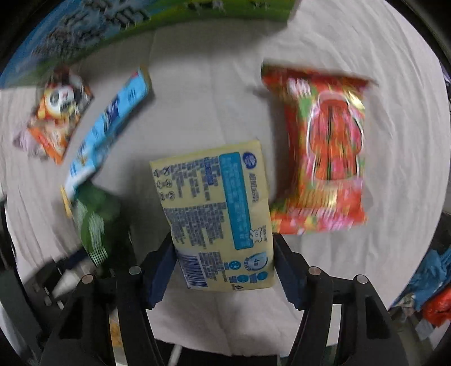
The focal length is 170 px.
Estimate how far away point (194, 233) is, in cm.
8.8
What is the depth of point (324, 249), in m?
0.109
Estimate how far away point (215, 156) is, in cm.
7.6
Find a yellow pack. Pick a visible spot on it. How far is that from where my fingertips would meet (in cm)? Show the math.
Where the fingertips would meet: at (225, 238), depth: about 12.9 cm
Yellow pack: at (217, 214), depth: about 8.3 cm
Ahead = object depth - fingertip depth = 8.3 - 12.9 = -4.6 cm
Right of the fingertips: about -0.5 cm
Down from the fingertips: about -2.5 cm
Total distance = sqrt(ahead^2 + right^2 + down^2) = sqrt((-4.6)^2 + (-0.5)^2 + (-2.5)^2) = 5.3 cm
